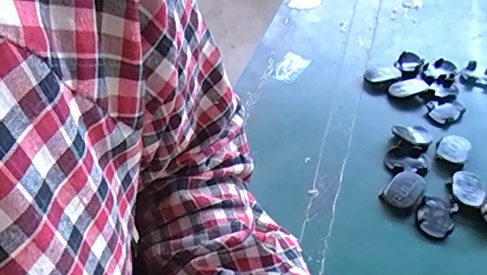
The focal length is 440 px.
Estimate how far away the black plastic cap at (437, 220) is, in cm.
38.9
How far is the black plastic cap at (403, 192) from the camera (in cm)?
40.6
